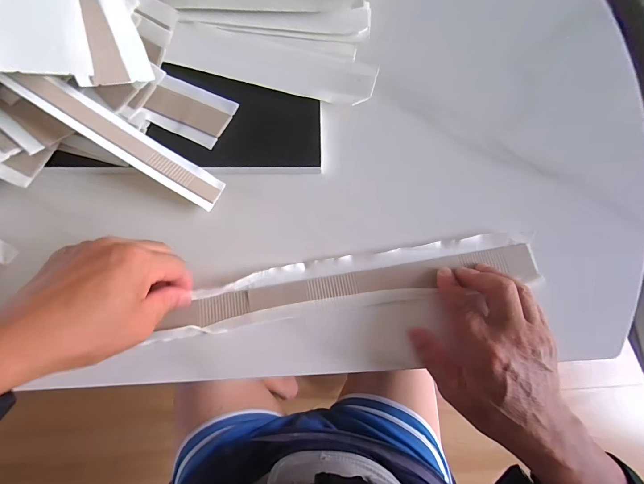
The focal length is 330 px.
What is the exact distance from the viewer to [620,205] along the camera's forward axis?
389 mm

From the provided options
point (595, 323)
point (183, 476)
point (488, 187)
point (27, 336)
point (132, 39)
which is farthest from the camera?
point (488, 187)

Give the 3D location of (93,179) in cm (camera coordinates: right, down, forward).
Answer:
(-22.9, -6.3, 32.8)

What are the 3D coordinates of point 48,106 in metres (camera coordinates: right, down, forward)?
(-0.237, -0.118, 0.283)

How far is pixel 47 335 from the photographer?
7.71 inches

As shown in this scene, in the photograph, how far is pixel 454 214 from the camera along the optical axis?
728mm

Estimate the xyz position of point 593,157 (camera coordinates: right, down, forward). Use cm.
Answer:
(37.3, -11.6, 44.9)

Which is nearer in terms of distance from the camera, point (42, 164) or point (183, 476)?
point (42, 164)

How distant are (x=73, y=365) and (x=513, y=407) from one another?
316 mm

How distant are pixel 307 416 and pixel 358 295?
336mm

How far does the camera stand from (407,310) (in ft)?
1.025

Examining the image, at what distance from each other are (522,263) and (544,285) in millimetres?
216

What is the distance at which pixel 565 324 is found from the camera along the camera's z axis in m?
0.446

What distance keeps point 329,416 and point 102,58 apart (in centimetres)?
55.5

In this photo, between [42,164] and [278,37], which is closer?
[42,164]

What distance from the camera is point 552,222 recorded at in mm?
500

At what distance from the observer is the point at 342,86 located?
371 mm

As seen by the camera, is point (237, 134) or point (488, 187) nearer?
point (237, 134)

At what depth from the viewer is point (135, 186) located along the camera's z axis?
336 mm

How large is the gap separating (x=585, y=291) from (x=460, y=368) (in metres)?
0.247

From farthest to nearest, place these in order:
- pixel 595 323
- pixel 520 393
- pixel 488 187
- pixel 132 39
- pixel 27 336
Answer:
pixel 488 187
pixel 595 323
pixel 132 39
pixel 520 393
pixel 27 336

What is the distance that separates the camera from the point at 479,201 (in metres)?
0.679

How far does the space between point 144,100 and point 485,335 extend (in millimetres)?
406
